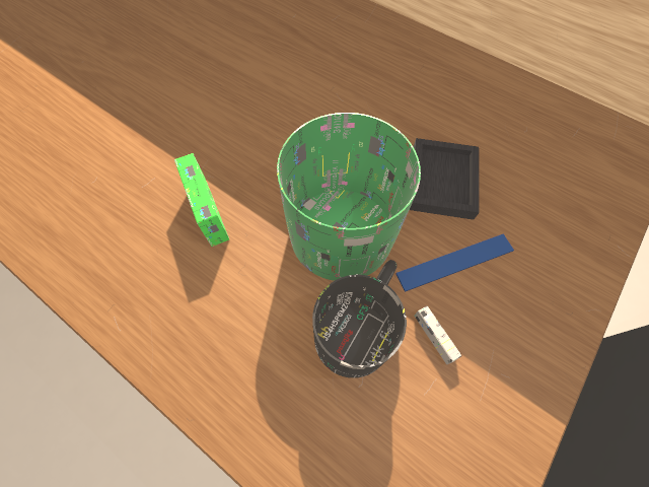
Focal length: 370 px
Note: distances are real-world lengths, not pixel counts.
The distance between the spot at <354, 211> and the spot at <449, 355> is 17.4 centimetres.
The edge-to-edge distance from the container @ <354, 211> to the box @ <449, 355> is 5.7 centimetres.
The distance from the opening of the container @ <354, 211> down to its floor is 11.4 centimetres.
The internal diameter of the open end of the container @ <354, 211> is 11.0 centimetres.
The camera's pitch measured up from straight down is 25°.
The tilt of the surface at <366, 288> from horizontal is 90°.
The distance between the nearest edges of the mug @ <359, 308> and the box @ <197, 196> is 12.7 centimetres.
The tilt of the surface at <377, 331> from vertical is 90°.
